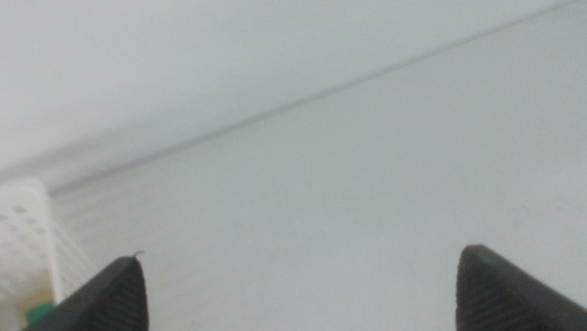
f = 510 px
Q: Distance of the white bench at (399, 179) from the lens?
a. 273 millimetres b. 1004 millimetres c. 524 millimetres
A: c. 524 millimetres
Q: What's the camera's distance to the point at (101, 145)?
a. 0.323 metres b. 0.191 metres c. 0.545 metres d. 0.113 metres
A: c. 0.545 metres
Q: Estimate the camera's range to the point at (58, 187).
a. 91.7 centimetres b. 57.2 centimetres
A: b. 57.2 centimetres
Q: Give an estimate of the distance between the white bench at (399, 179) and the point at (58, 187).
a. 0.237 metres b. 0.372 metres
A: b. 0.372 metres
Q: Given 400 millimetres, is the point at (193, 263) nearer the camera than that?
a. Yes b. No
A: b. No
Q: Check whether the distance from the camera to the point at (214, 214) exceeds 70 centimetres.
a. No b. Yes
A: a. No
